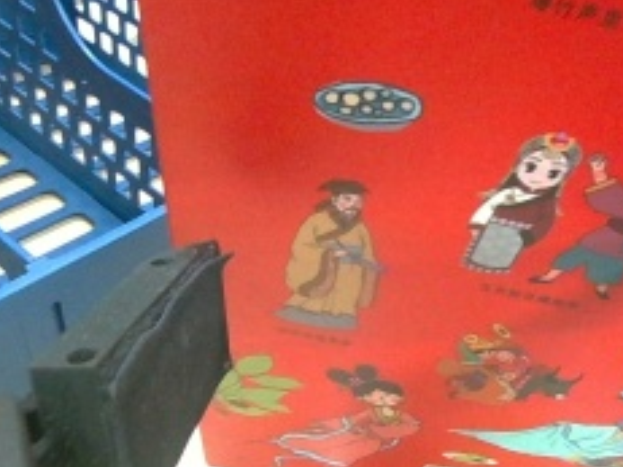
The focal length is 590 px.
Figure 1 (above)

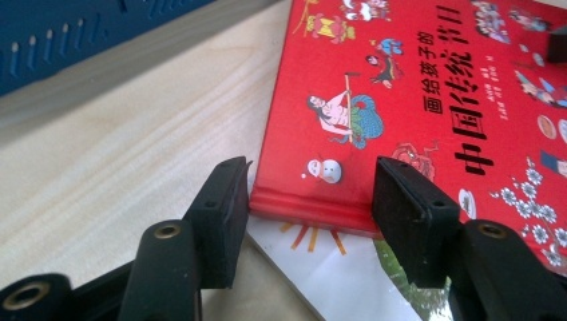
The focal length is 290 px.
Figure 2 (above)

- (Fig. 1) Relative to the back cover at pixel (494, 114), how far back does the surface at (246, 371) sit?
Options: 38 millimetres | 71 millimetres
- 71 millimetres
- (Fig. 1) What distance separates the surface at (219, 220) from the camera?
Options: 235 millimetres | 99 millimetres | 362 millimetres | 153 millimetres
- 99 millimetres
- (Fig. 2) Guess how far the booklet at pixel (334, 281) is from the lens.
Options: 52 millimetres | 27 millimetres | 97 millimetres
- 97 millimetres
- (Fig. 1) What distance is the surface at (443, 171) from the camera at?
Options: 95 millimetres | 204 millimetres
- 95 millimetres
